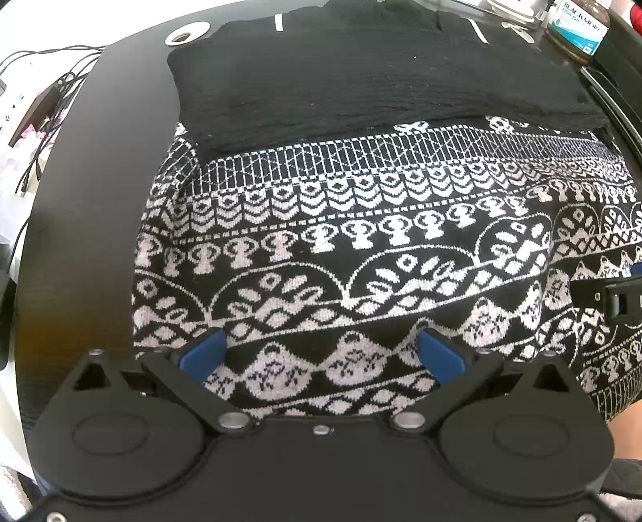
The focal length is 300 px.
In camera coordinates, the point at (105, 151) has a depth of 220 millimeters.
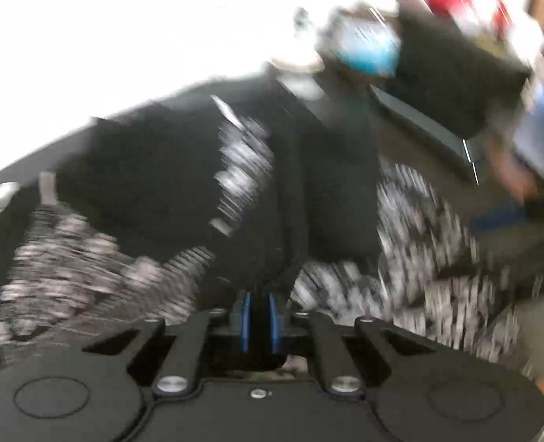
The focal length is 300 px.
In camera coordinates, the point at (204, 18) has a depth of 346 millimeters.
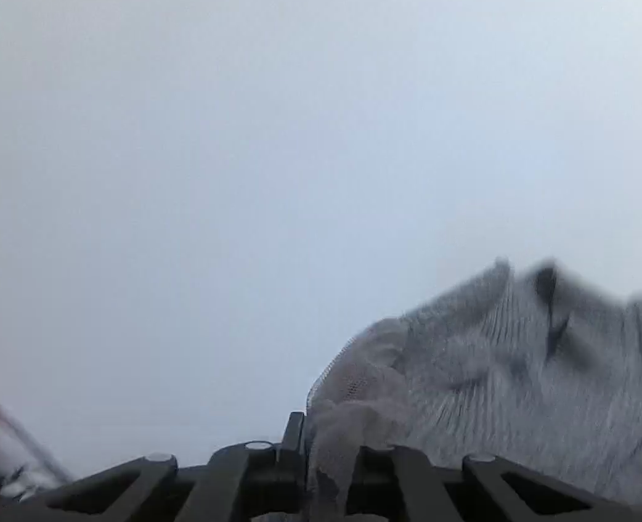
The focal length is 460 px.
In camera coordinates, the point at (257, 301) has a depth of 502 millimeters.
